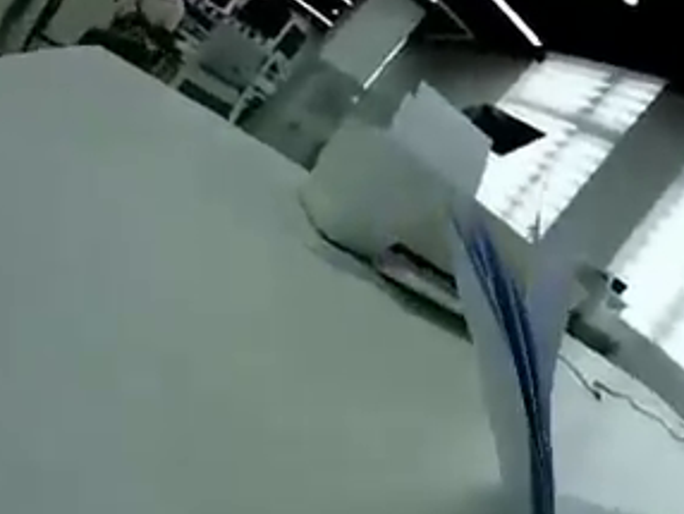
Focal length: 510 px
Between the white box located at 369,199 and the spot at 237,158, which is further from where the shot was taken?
spot at 237,158
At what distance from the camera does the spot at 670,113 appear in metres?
2.978
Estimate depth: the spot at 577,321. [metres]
2.415
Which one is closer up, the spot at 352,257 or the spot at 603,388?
spot at 352,257
